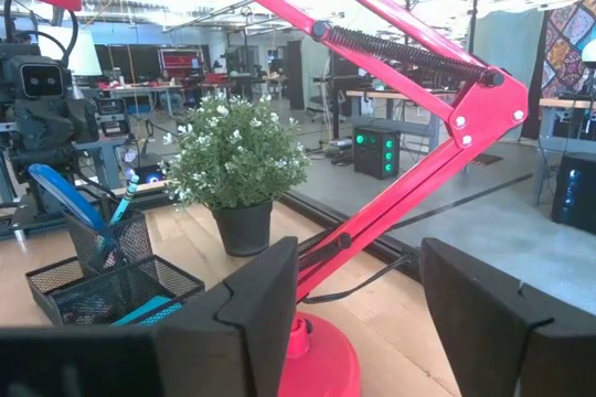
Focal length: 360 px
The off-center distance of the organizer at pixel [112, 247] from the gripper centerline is 10.1 in left.
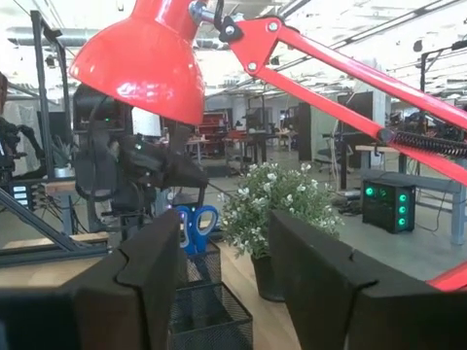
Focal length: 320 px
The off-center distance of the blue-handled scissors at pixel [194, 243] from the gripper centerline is 0.7 in left.
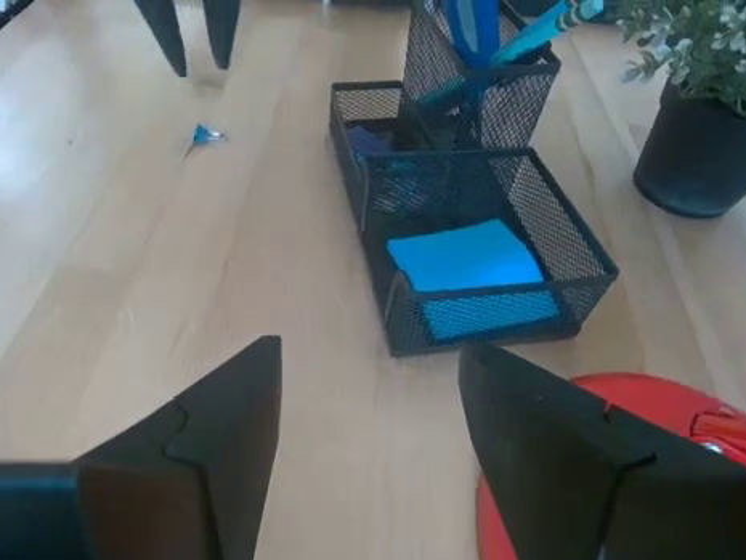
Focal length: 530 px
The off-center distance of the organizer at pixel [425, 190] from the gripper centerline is 2.3 in right.
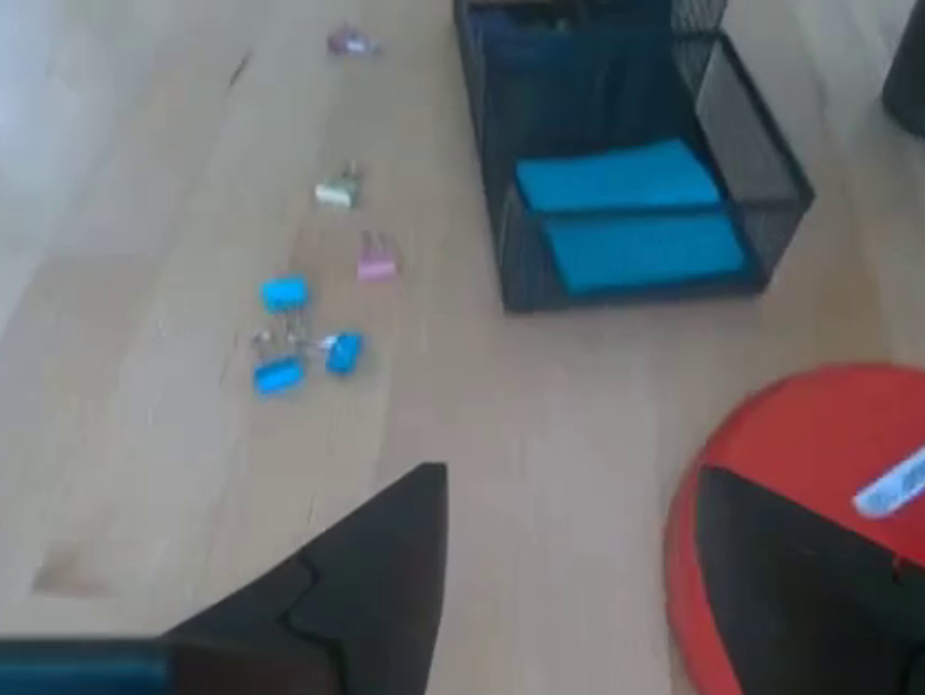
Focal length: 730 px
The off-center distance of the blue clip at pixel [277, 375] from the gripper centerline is 3.4 in left.
